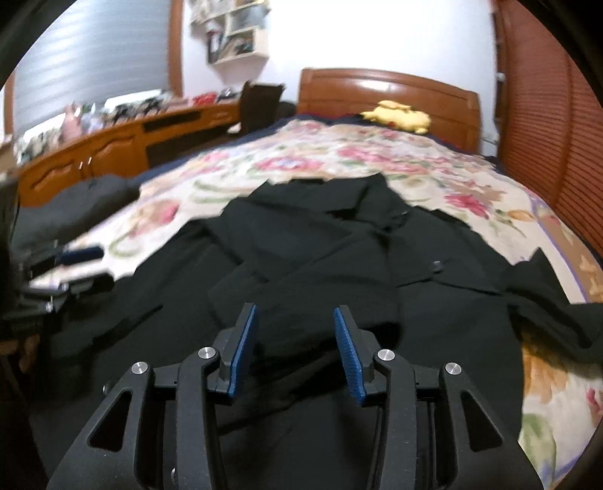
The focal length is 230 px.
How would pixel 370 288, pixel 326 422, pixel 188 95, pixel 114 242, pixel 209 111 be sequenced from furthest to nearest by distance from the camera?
pixel 188 95, pixel 209 111, pixel 114 242, pixel 370 288, pixel 326 422

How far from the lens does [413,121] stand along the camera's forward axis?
1206mm

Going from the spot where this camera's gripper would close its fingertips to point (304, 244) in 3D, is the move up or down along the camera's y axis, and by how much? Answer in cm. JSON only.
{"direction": "up", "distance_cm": 4.4}

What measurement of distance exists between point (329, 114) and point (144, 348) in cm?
188.3

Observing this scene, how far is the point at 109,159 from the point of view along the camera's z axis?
84.7 centimetres

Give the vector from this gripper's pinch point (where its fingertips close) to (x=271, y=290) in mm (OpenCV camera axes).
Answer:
(-19, -4, 59)

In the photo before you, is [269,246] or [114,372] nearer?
[114,372]

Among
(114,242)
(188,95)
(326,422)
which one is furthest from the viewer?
(188,95)

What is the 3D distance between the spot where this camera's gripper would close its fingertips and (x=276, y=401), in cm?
6.9

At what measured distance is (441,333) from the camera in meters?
0.179

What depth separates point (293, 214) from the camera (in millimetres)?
336

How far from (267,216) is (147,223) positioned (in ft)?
0.832

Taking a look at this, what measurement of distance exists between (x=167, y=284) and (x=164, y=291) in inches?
0.50

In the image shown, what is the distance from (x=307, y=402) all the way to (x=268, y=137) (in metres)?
1.252

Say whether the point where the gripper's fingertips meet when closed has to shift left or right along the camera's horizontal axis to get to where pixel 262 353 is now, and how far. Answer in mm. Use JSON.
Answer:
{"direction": "left", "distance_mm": 22}

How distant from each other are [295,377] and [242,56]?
2273 millimetres

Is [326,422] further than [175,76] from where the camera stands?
No

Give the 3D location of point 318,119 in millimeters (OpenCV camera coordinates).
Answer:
(176, -943, 1490)

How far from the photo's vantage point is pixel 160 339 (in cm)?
17.4

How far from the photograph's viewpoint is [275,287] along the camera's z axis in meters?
0.190

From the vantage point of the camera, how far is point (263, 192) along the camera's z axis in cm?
41.6

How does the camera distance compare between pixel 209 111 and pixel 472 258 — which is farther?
pixel 209 111

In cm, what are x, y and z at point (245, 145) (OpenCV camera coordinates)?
(-22.2, -48.4, 98.4)

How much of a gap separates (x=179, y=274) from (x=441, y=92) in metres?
1.955

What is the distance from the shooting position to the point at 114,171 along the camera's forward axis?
901mm

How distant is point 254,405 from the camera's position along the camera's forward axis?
5.16 inches

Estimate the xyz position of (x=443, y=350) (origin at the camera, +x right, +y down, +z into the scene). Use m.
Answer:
(0.135, 0.091, 0.164)
